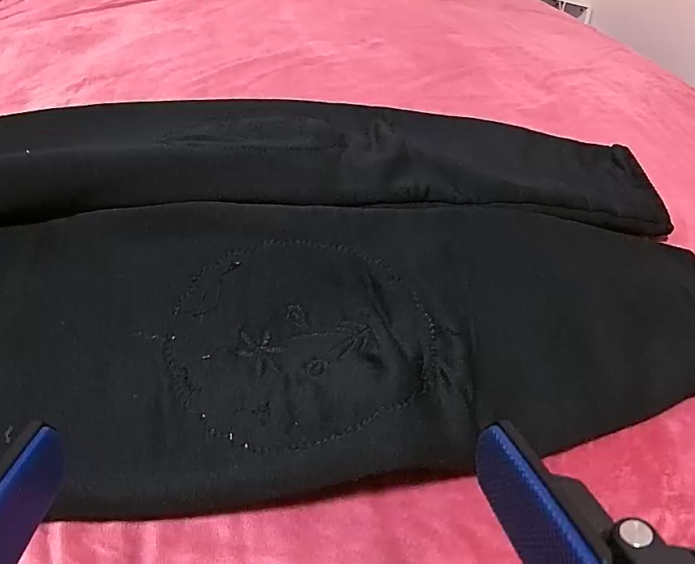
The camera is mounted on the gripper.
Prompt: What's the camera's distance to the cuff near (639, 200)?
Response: 384 millimeters

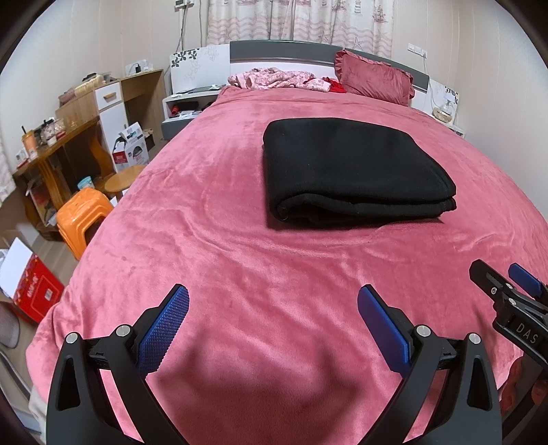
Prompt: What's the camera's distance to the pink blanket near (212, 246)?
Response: 235 millimeters

